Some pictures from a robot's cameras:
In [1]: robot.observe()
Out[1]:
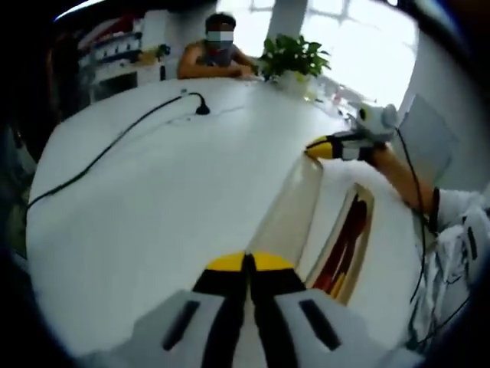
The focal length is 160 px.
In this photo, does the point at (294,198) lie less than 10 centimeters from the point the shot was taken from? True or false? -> False.
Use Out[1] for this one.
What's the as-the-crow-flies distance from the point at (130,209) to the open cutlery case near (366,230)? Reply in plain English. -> The vector from the point at (130,209) to the open cutlery case near (366,230) has a length of 33.3 centimeters.
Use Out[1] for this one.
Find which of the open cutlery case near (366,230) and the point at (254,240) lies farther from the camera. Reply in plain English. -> Given the open cutlery case near (366,230) and the point at (254,240), the farther one from the lens is the open cutlery case near (366,230).
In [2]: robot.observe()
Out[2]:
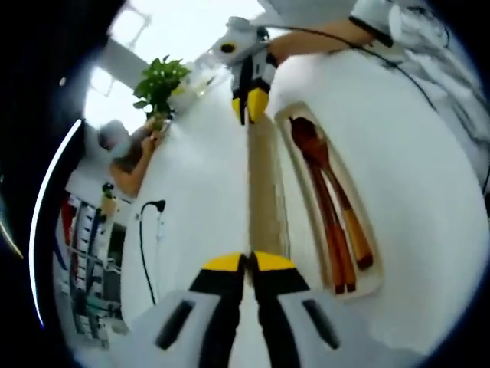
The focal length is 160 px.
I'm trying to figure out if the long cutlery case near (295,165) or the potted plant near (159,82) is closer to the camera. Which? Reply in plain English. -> In the depth comparison of the long cutlery case near (295,165) and the potted plant near (159,82), the closer one is the long cutlery case.
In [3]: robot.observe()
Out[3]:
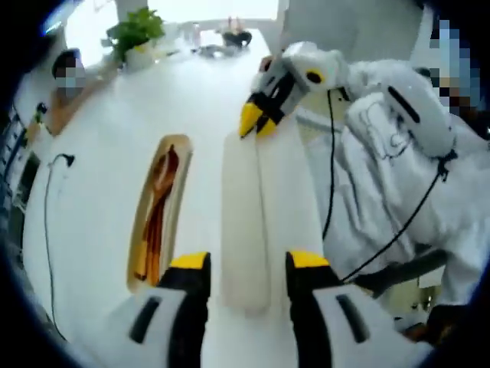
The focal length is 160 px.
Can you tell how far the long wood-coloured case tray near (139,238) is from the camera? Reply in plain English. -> Seen from the camera, the long wood-coloured case tray near (139,238) lies at a depth of 15.8 centimeters.
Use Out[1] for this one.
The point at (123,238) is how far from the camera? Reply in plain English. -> The camera sees the point at (123,238) at a depth of 13.3 centimeters.
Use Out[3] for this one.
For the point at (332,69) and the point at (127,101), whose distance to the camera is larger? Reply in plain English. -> Ranking the point at (332,69) and the point at (127,101) by depth, the farther comes out as the point at (127,101).
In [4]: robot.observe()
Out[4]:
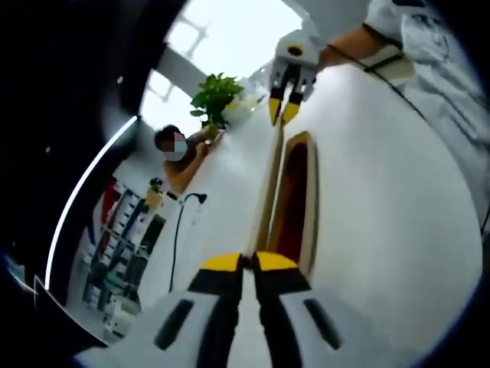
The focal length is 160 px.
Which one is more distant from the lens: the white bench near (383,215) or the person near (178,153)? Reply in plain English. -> As for the white bench near (383,215) and the person near (178,153), the farther away is the person.
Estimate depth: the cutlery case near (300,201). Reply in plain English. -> The image puts the cutlery case near (300,201) at a depth of 19.8 centimeters.
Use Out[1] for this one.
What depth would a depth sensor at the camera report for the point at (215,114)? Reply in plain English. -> The camera is separated from the point at (215,114) by 37.0 centimeters.
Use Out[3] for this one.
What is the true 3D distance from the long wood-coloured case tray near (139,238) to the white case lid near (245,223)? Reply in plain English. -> A string stretched from the long wood-coloured case tray near (139,238) to the white case lid near (245,223) would measure 13.8 centimeters.
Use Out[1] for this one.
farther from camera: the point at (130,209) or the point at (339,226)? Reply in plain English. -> Seen from the camera, of the point at (130,209) and the point at (339,226) the further one is the point at (339,226).
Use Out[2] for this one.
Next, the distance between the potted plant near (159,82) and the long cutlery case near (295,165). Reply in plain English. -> The potted plant near (159,82) and the long cutlery case near (295,165) are 85.7 centimeters apart.
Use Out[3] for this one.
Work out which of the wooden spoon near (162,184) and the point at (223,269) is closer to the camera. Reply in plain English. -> Of the point at (223,269) and the wooden spoon near (162,184), the one nearer the lens is the point at (223,269).
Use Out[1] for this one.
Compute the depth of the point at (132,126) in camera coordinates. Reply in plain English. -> The image puts the point at (132,126) at a depth of 23.4 centimeters.
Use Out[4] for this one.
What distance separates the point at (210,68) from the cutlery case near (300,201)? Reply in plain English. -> distance from the point at (210,68) to the cutlery case near (300,201) is roughly 290.7 centimeters
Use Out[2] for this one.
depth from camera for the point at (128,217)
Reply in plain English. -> From where the picture was taken, the point at (128,217) is about 200.2 centimeters away.
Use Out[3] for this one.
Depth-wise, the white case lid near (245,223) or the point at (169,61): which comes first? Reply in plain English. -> Depth-wise, of the white case lid near (245,223) and the point at (169,61), the nearer is the white case lid near (245,223).
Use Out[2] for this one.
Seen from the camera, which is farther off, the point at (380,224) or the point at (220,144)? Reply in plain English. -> In terms of distance to the camera, between the point at (380,224) and the point at (220,144) the larger belongs to the point at (220,144).
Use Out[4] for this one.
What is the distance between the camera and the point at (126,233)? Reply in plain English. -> The estimated depth of the point at (126,233) from the camera is 339.0 centimeters.
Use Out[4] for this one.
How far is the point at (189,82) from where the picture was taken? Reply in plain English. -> Relative to the camera, the point at (189,82) sits at a depth of 246.6 centimeters.
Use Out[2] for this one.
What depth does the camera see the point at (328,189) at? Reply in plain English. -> From where the picture was taken, the point at (328,189) is about 15.1 centimeters away.
